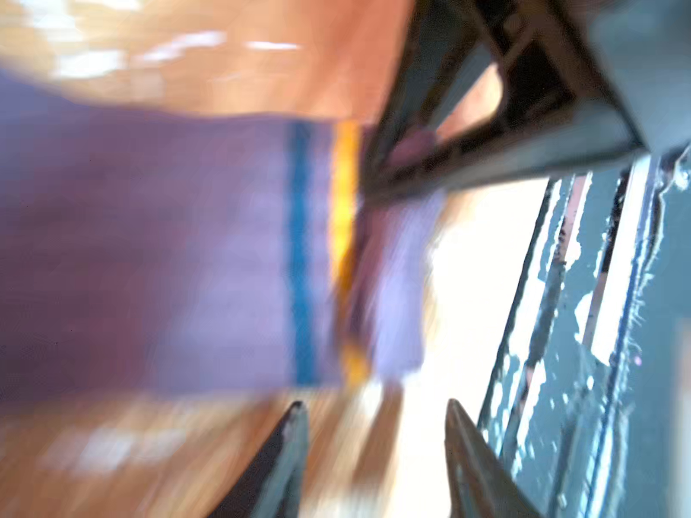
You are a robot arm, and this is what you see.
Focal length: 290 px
From where this photo was taken, how far away is the striped cuff at (323, 251)?
(A) 24.3 centimeters
(B) 11.9 centimeters
(C) 5.8 centimeters
(B) 11.9 centimeters

How far back from the lens is the surface at (296, 68)?
(A) 2.8 centimeters
(B) 6.0 centimeters
(C) 12.7 centimeters
(D) 1.3 centimeters
(C) 12.7 centimeters

what is distance of the surface at (44, 471) to the camera
(A) 9.9 centimeters
(B) 4.2 centimeters
(C) 6.5 centimeters
(D) 2.8 centimeters
(A) 9.9 centimeters

How far into the scene is the surface at (48, 156), counting from the camera?
(A) 7.0 centimeters
(B) 10.8 centimeters
(C) 4.5 centimeters
(D) 16.7 centimeters
(B) 10.8 centimeters

The surface at (658, 197) from the surface at (104, 348), distance?
(A) 13.1 centimeters
(B) 19.1 centimeters
(C) 27.9 centimeters
(C) 27.9 centimeters

What's the distance to the surface at (104, 348) from the camera position?
(A) 10.4 centimeters
(B) 7.2 centimeters
(A) 10.4 centimeters

Answer this for the image: the surface at (497, 284) closer to the camera than the surface at (658, 197)?
(A) No
(B) Yes
(B) Yes

What's the length of the vector from the striped cuff at (323, 251) to the surface at (48, 156)?
(A) 5.5 centimeters
(B) 17.4 centimeters
(C) 3.1 centimeters
(D) 9.8 centimeters
(D) 9.8 centimeters

